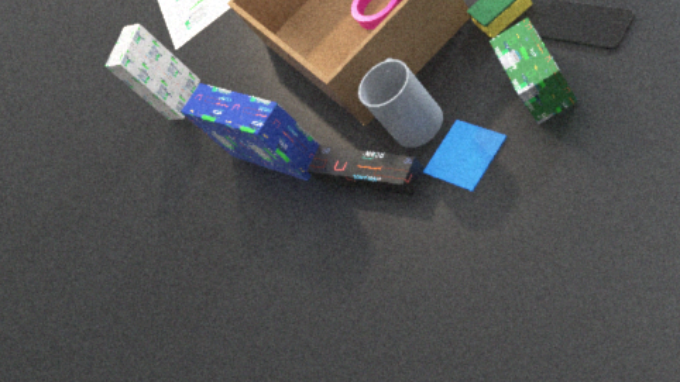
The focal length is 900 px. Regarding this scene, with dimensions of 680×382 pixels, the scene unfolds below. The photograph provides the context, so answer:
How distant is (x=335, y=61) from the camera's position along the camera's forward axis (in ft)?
5.29

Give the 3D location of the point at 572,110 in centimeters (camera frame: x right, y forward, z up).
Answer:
(33.3, 127.4, 11.5)

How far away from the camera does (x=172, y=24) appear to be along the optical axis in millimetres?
1978

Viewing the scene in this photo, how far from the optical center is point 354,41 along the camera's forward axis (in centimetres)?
161.1

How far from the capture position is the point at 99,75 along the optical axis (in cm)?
203.0

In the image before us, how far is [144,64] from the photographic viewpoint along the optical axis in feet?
5.56

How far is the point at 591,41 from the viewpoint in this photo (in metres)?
1.31

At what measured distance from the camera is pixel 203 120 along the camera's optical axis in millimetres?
1501

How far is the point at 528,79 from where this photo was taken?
1245 millimetres

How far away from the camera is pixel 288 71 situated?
167.5cm

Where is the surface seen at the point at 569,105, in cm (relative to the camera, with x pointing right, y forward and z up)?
(33.0, 127.7, 12.4)

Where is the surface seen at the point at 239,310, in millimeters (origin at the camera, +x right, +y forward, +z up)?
(-156, 1429, -186)
